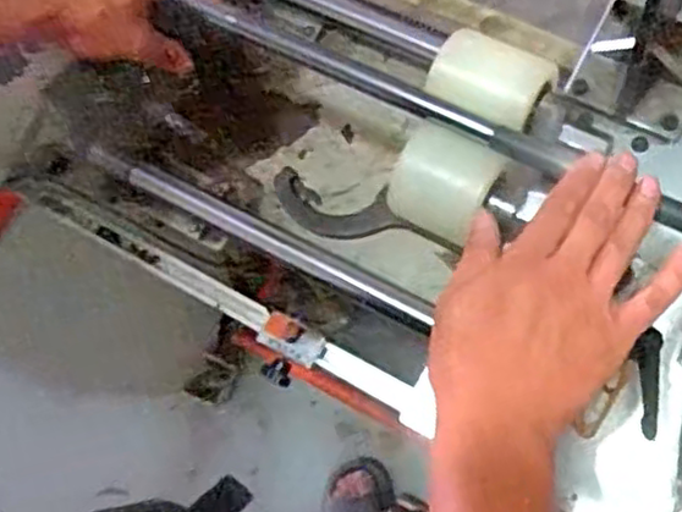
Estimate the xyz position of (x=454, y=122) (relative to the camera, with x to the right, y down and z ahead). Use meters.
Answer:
(0.072, -0.084, 0.513)

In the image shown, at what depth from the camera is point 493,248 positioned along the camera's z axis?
474mm

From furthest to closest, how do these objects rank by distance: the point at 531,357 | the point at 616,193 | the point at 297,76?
1. the point at 297,76
2. the point at 616,193
3. the point at 531,357

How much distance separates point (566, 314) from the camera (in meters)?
0.42

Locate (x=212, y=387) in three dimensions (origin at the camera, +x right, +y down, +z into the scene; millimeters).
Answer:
(-200, 210, 1379)

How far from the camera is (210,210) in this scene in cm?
79.5

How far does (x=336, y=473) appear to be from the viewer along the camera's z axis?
4.512ft

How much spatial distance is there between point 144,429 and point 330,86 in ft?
2.55

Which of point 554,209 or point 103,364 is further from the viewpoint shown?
point 103,364

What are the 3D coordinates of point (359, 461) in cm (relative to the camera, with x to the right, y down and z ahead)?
(3.5, 33.4, 137.4)

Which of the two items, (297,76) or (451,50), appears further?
(297,76)

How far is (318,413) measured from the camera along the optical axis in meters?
1.40

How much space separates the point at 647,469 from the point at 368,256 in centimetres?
31.8

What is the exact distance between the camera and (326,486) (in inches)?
54.16

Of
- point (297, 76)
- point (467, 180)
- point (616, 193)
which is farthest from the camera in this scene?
point (297, 76)

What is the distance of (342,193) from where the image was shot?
2.613 ft

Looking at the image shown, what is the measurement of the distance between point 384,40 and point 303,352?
0.31 m

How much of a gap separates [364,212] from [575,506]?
1.081ft

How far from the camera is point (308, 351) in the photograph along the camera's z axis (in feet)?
2.51

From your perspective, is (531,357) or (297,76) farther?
(297,76)

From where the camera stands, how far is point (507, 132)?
50.9 centimetres

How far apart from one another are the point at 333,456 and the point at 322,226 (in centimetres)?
69.2

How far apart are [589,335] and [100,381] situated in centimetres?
106.3
